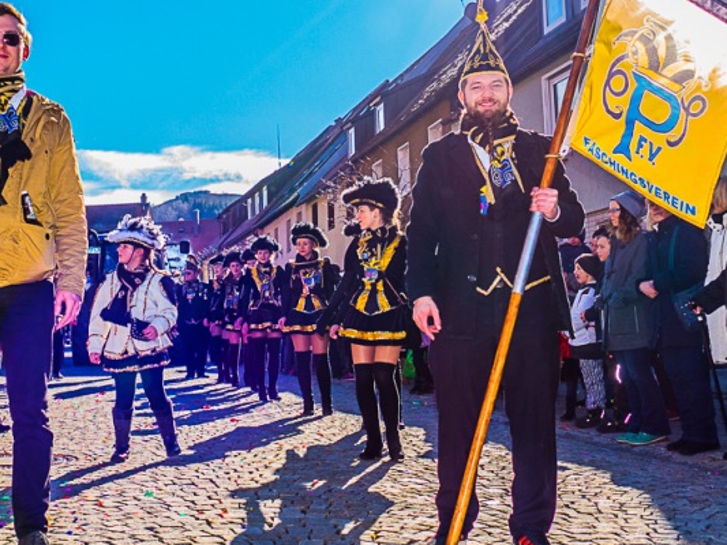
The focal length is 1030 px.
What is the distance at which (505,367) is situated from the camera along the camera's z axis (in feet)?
15.5

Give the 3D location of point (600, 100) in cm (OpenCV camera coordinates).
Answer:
(105, -78, 480)

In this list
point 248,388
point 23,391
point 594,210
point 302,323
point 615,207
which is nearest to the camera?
point 23,391

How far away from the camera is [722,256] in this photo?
29.6 feet

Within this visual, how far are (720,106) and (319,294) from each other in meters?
7.08

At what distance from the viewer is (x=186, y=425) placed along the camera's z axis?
33.9 ft

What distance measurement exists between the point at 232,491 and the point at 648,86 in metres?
3.26

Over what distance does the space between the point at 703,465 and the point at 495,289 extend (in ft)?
11.7

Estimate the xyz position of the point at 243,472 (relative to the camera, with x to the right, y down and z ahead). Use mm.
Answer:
(-818, 1358, 6937)

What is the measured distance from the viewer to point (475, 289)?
4.73 m

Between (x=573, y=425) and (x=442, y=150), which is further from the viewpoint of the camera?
(x=573, y=425)

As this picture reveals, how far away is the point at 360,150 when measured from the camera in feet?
117

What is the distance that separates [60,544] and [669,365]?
5653 mm

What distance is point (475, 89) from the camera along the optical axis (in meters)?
4.94

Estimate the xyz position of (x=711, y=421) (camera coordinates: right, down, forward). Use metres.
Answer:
(2.65, 1.15, 8.37)

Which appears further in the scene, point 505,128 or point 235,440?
point 235,440

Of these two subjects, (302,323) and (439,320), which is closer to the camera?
(439,320)

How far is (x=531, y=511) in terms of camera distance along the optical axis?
4.53 meters

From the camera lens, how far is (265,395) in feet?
44.9

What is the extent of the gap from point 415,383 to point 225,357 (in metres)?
5.42

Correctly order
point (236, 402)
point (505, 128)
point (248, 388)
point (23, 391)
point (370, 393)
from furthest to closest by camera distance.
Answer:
point (248, 388) > point (236, 402) > point (370, 393) > point (505, 128) > point (23, 391)

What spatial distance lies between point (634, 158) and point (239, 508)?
270 cm

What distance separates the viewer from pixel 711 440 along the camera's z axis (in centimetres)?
829
